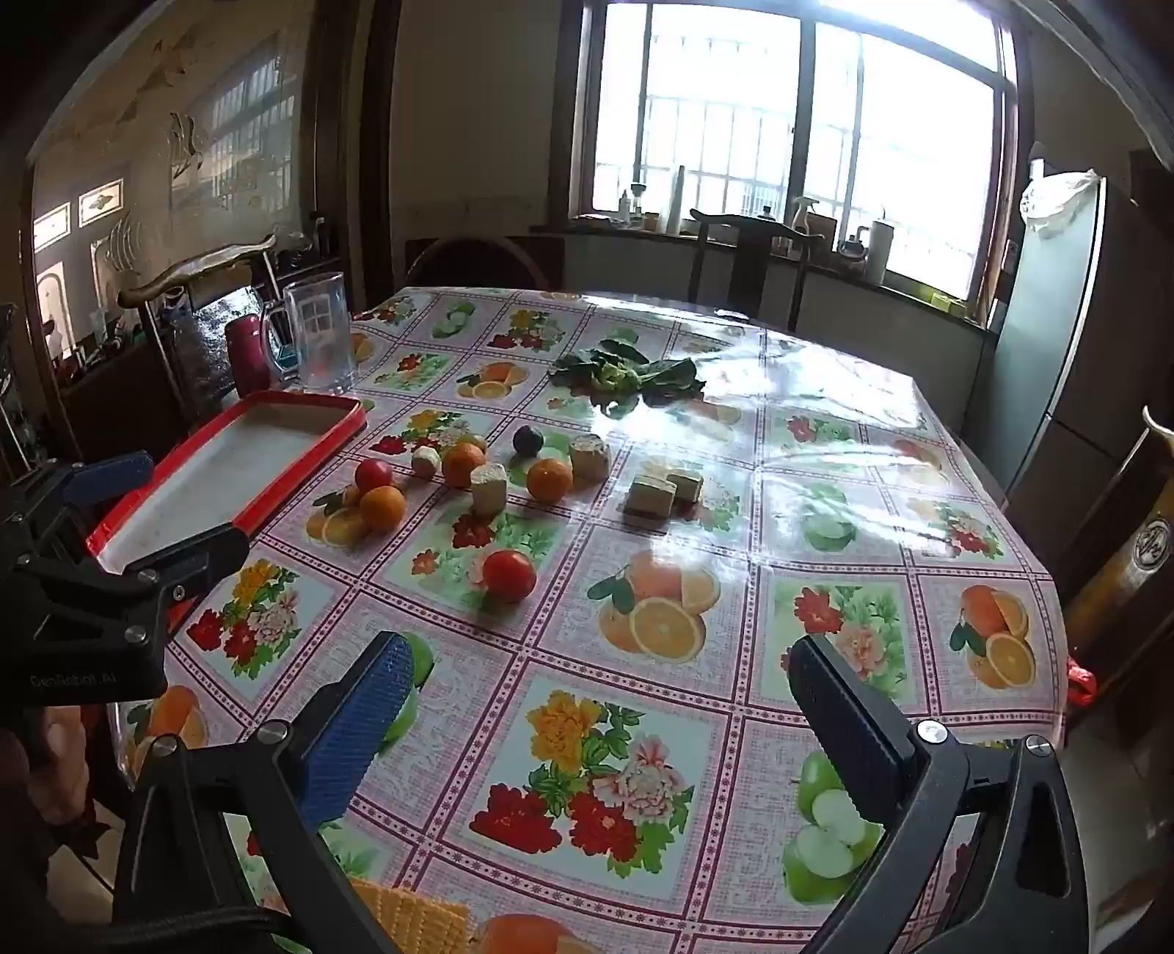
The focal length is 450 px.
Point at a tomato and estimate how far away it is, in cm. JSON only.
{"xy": [507, 571], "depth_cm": 25.9}
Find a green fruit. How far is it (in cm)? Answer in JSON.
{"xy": [817, 776], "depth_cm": 18.1}
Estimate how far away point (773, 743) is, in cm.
20.0
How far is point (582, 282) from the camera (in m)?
1.65
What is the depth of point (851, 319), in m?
1.36
